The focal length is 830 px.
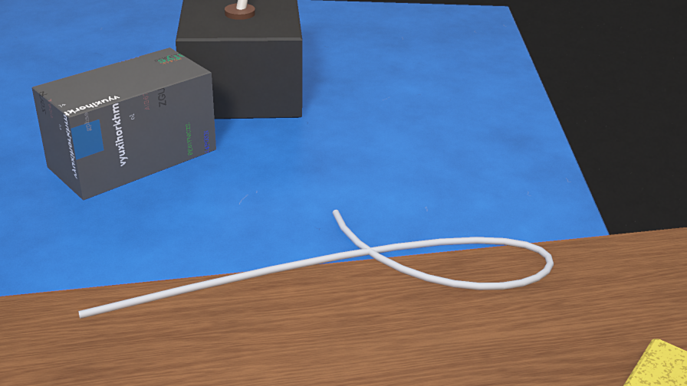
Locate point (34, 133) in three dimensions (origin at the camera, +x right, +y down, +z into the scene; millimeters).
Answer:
(-271, -52, 729)

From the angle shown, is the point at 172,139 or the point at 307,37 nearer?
the point at 172,139

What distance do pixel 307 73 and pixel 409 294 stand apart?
0.351 meters

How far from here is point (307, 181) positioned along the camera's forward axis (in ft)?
2.224

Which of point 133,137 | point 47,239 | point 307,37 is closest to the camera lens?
point 47,239

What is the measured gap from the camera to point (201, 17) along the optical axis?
75.6 cm

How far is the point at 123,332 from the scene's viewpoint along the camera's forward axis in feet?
1.720

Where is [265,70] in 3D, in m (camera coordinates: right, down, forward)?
(-0.069, -0.109, 0.737)

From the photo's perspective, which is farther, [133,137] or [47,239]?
[133,137]

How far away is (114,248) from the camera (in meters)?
0.596

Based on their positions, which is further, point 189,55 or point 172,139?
point 189,55

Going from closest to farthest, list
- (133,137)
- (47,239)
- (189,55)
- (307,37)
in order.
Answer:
(47,239) → (133,137) → (189,55) → (307,37)

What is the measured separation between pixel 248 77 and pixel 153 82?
10.8cm

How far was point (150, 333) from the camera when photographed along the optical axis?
52.4 cm

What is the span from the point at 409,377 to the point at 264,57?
34.3cm

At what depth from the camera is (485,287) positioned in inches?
22.30

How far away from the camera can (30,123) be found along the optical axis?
2.439 ft

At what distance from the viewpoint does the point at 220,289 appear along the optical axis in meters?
0.561

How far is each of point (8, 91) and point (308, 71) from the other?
29.1 cm

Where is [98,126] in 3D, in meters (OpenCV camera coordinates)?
(-0.184, -0.050, 0.624)

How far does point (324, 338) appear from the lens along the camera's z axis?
20.66 inches

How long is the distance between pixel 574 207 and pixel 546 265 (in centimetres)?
9.1

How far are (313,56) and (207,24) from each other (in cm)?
16.7
